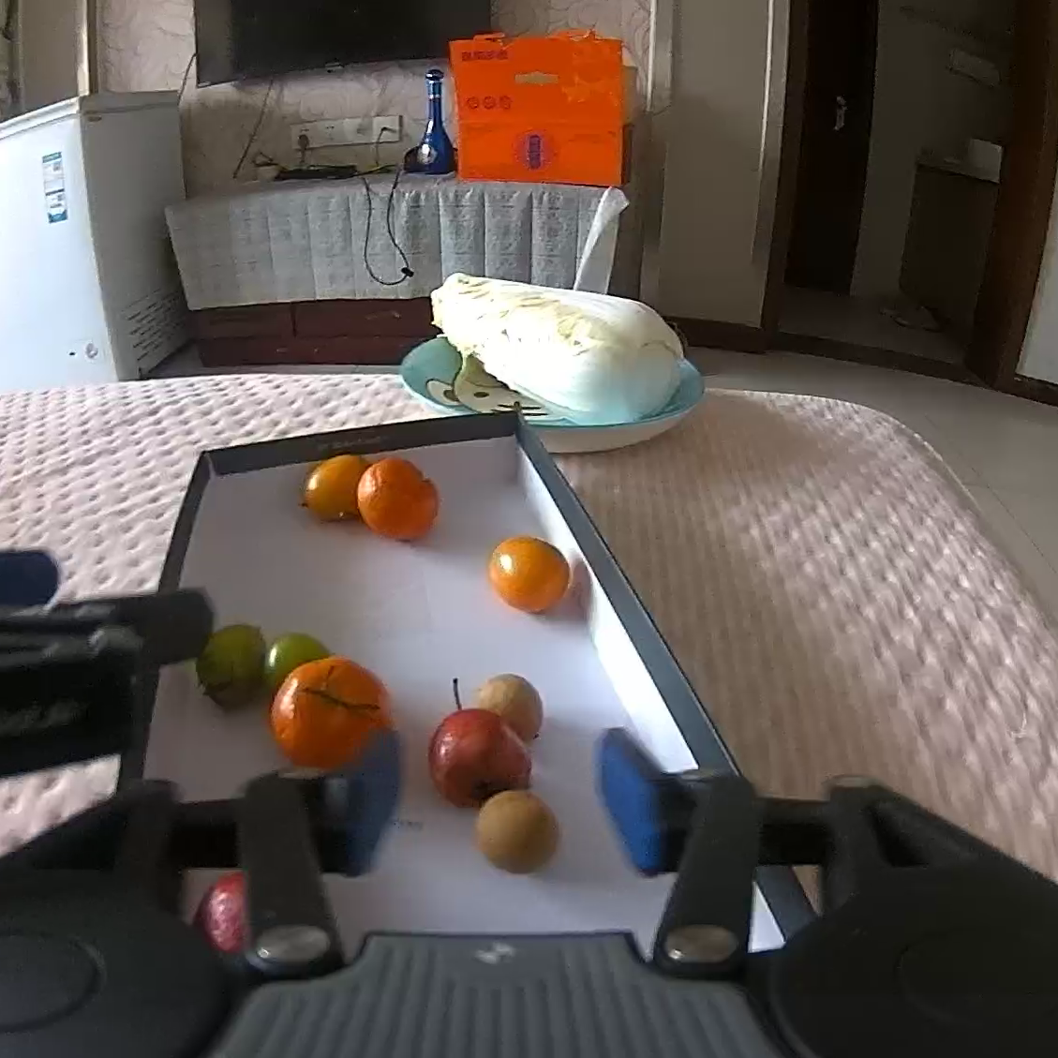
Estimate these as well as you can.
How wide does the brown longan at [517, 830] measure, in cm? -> 2.2 centimetres.
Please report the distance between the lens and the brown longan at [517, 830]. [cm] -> 17.0 centimetres.
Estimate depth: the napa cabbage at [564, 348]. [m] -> 0.399 metres.
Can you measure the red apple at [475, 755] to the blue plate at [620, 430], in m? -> 0.248 metres.
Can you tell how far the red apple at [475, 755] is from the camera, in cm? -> 20.6 centimetres.
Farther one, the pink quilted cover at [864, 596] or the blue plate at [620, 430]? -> The blue plate.
